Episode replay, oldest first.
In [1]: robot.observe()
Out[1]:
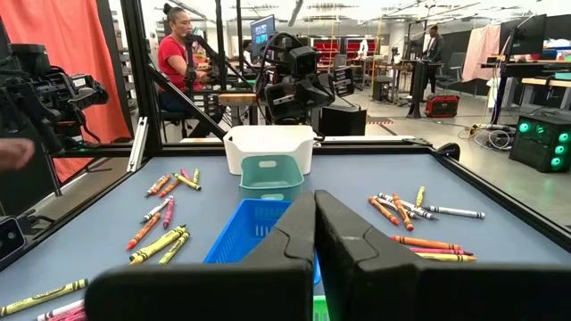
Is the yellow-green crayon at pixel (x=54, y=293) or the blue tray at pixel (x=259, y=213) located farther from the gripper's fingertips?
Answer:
yellow-green crayon
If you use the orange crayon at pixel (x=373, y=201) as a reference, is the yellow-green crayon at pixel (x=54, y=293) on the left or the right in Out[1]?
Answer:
left
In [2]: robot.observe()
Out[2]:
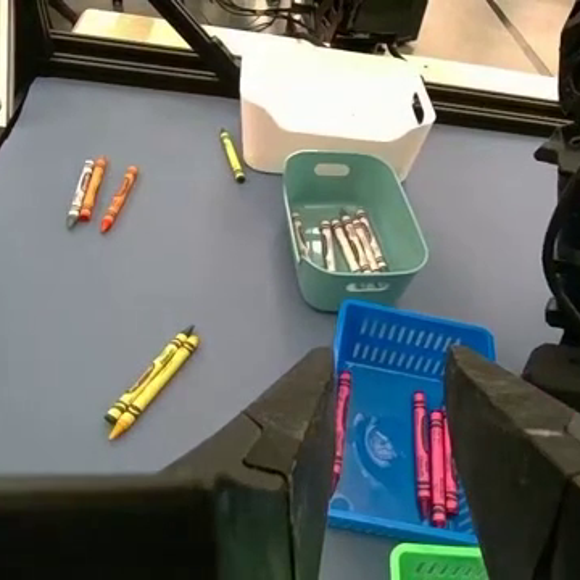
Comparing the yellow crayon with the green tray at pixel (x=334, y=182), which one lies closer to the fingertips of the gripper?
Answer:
yellow crayon
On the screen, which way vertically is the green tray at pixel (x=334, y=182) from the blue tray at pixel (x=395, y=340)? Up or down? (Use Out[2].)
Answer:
up
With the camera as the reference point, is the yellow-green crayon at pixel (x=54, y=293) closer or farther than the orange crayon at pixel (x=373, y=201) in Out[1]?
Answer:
closer
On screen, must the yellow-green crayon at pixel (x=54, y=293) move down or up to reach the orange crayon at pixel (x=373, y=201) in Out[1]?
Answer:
up
